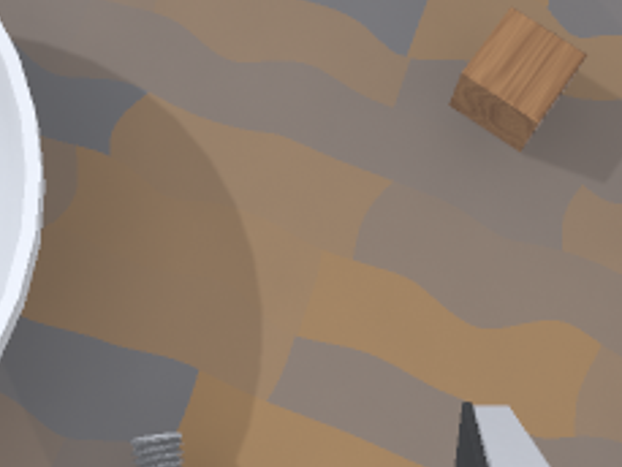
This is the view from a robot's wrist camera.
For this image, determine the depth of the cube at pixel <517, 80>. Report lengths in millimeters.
244
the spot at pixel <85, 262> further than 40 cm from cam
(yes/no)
no
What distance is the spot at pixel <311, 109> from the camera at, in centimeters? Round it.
26
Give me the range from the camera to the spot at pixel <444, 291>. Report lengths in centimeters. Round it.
25
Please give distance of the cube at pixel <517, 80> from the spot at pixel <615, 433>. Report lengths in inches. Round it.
3
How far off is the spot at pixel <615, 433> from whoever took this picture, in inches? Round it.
10
